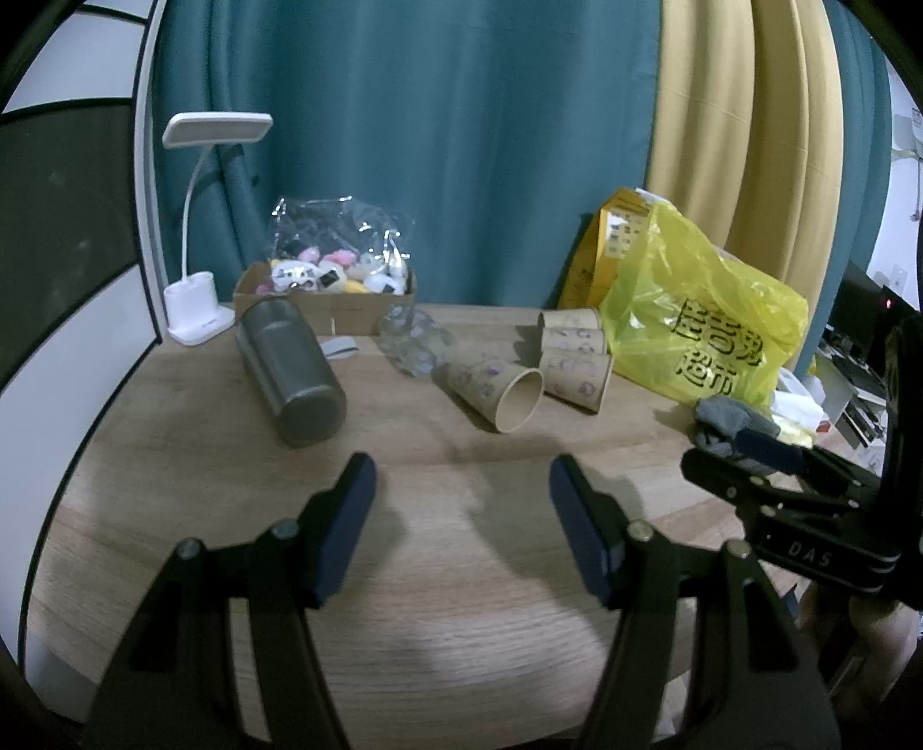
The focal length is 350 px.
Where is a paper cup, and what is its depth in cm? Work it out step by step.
Pixel: (578, 378)
Edge pixels: (566, 400), (579, 353)
Span in pixels = √((579 - 566)² + (400 - 353)²) = 49 px
Physical span ≈ 5.4 cm
Distance = focal length · physical span / span in pixels = 350 · 5.4 / 49 = 38.6 cm
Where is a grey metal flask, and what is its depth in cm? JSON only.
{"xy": [283, 357], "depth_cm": 28.4}
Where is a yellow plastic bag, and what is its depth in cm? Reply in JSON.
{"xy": [693, 323], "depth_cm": 41.9}
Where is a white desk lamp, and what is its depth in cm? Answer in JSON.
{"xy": [197, 316], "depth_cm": 40.8}
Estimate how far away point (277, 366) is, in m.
0.278
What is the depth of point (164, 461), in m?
0.242
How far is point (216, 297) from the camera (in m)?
0.444
